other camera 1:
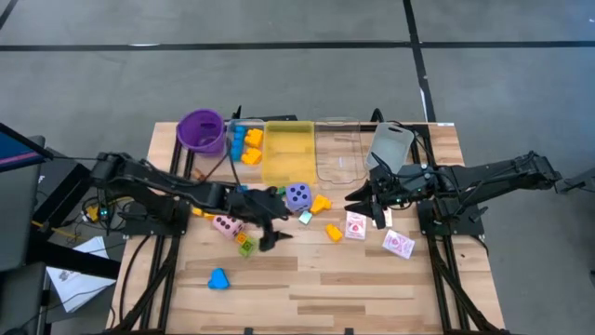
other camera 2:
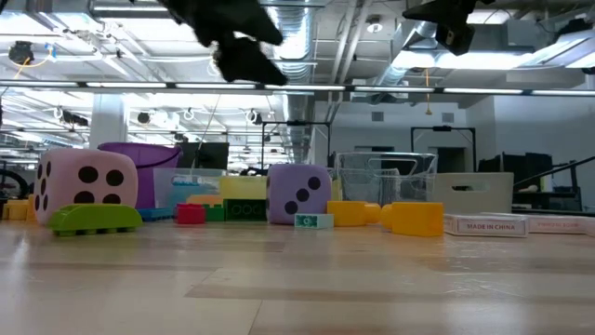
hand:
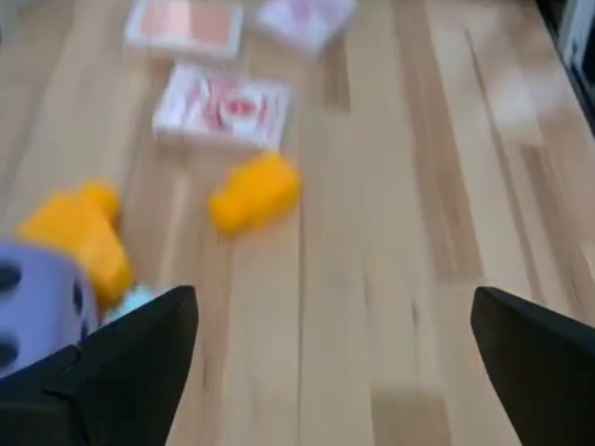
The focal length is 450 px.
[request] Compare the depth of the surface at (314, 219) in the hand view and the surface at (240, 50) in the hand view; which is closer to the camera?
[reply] The surface at (314, 219) in the hand view
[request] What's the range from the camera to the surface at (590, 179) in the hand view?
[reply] Roughly 38.1 cm
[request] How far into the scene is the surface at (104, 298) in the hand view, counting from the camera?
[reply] Roughly 25.2 cm
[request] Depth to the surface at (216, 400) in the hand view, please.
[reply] Roughly 25.0 cm
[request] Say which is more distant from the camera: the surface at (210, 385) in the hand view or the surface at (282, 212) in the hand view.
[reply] The surface at (282, 212) in the hand view
